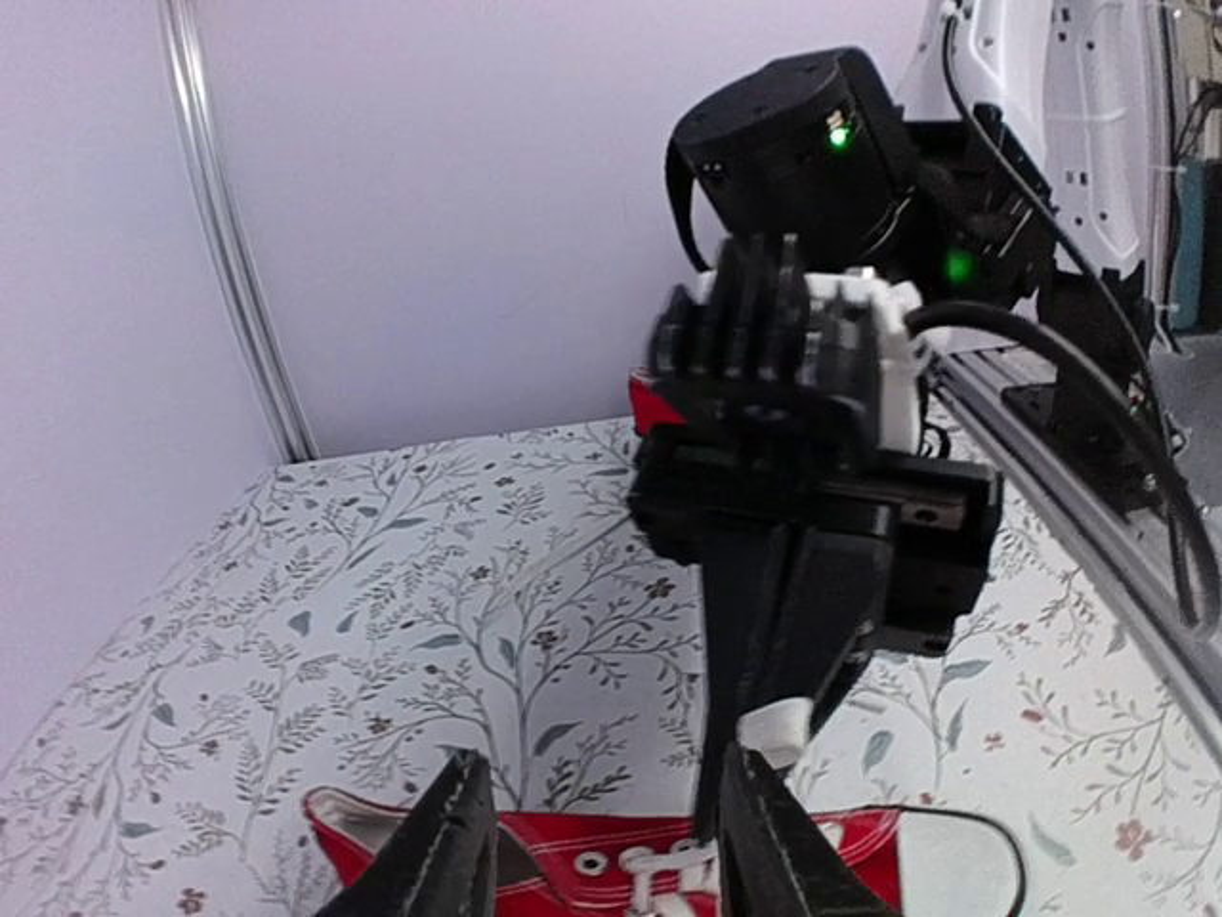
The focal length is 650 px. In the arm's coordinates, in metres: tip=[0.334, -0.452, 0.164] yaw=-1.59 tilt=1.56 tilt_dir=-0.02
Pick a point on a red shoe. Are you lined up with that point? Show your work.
Red shoe: at (562, 864)
Going straight down, the gripper lands: below the picture
Gap right in the picture ≈ -0.035 m
Gap up in the picture ≈ 0.039 m
Picture right, in the arm's axes = (cos(yaw), sin(yaw)) = (cos(-1.59), sin(-1.59)) = (-0.019, -1.000)
Picture up, in the arm's axes = (-sin(yaw), cos(yaw)) = (1.000, -0.019)
Move = gap right × picture right + gap up × picture up = -0.035 × (-0.019, -1.000) + 0.039 × (1.000, -0.019) = (0.040, 0.034) m
Target = tip + move = (0.334, -0.452) + (0.040, 0.034) = (0.374, -0.418) m
Distance to move = √(0.040² + 0.034²) = 0.052 m
Lined up (within 0.02 m)? 0.052 ≥ 0.02, so no
